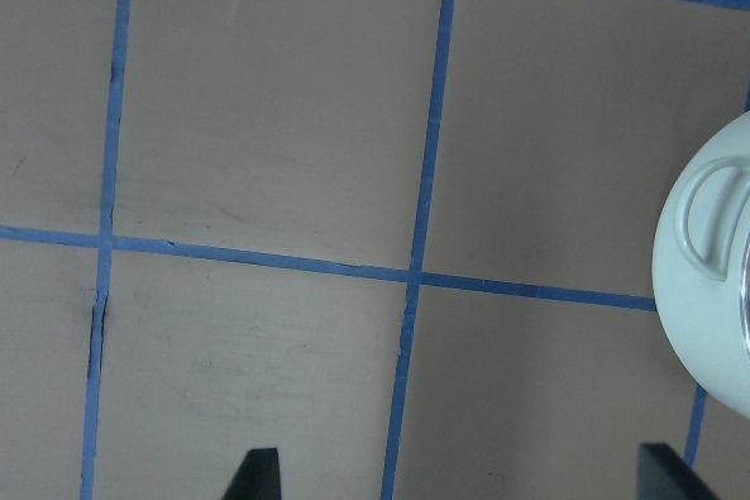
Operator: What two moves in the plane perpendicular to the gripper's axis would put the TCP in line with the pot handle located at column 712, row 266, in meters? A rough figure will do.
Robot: 0.17 right; 0.03 up
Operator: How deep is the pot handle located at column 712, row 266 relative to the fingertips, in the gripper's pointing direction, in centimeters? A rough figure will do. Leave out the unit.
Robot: 20
